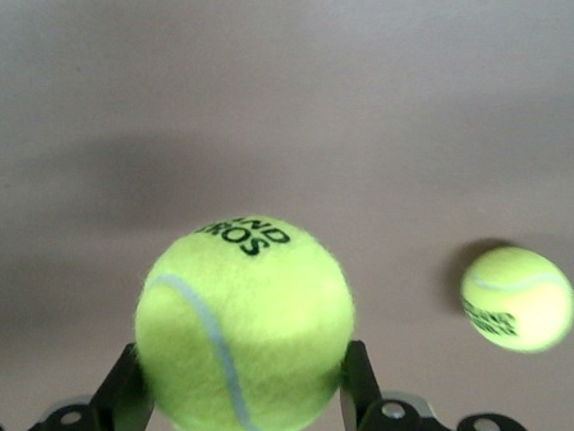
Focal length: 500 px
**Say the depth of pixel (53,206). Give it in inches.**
12.9 inches, roughly.

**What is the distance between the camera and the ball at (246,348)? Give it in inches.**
5.1 inches or so.

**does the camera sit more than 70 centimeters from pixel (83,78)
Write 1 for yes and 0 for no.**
0

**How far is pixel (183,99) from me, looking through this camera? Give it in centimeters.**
The depth is 29.9 centimeters.

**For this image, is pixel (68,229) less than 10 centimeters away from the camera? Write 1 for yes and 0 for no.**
0

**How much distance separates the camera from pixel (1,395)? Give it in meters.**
0.403 meters, roughly.

